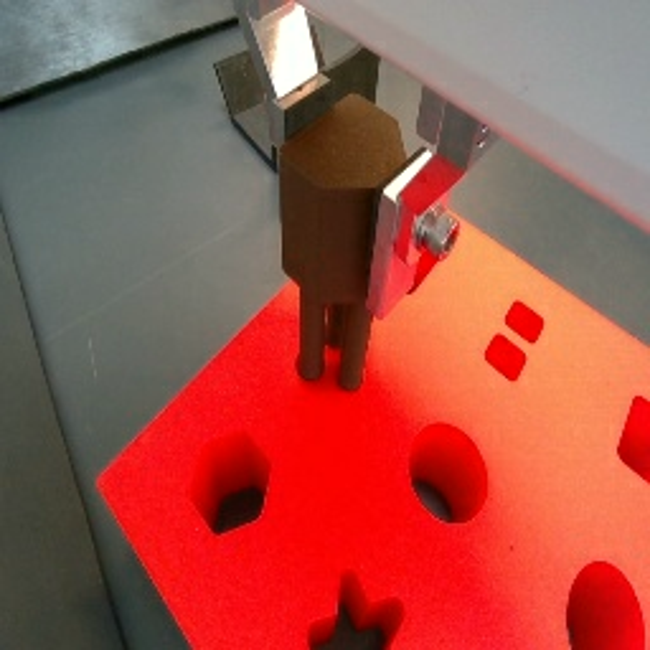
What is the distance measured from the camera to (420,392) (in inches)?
7.74

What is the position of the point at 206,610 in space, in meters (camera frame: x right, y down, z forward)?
(-0.042, 0.080, 0.149)

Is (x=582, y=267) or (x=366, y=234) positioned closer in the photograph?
(x=366, y=234)

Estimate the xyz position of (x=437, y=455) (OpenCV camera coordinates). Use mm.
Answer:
(62, 49, 204)

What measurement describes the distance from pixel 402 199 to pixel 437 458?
0.431 feet

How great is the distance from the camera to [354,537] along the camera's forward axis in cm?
16.4

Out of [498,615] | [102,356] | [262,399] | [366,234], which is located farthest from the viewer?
[102,356]

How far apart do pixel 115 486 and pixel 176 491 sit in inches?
1.05

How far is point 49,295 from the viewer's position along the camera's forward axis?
0.934 ft

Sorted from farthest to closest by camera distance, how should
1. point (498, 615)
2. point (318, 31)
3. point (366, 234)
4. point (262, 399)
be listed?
point (318, 31)
point (262, 399)
point (498, 615)
point (366, 234)

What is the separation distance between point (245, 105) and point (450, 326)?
0.928 ft

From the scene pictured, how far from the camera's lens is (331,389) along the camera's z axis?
19.6 cm

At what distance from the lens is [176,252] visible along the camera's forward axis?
1.013ft

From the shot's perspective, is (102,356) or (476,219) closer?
(102,356)

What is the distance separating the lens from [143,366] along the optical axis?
0.849 feet

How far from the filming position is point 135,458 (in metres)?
0.18

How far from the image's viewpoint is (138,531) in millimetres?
162

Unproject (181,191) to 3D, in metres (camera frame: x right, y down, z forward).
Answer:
(-0.118, -0.088, 0.344)

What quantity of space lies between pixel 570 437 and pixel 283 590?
142 millimetres

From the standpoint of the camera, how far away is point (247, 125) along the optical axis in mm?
383

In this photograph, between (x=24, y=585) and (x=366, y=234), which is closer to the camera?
(x=366, y=234)

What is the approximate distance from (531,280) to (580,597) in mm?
126
